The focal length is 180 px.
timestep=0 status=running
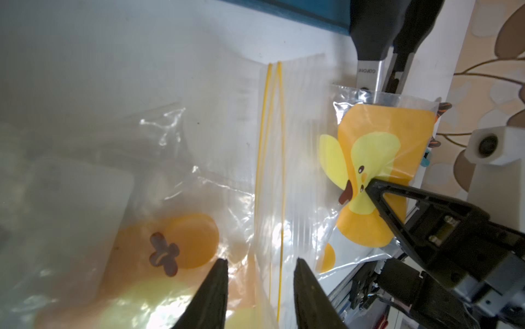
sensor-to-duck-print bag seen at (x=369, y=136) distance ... 162 mm
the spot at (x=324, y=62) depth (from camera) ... 129 mm
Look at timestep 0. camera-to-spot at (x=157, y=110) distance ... 77 mm
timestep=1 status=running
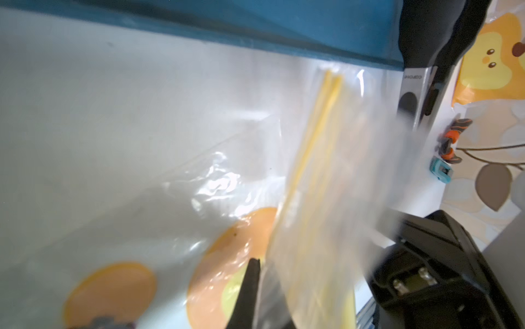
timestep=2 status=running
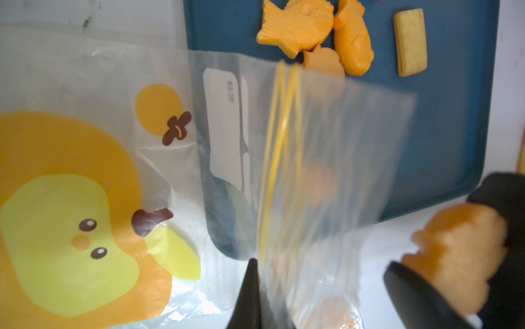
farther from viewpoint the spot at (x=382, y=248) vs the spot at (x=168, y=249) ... the spot at (x=382, y=248)
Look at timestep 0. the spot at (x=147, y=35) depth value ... 68 mm
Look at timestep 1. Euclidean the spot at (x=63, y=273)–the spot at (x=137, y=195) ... 31 mm
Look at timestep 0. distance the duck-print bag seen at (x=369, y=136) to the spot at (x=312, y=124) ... 64 mm
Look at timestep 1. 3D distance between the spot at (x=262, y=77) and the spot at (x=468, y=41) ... 213 mm
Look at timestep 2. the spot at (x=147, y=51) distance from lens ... 115 mm
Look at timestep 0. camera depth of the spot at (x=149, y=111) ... 75 mm
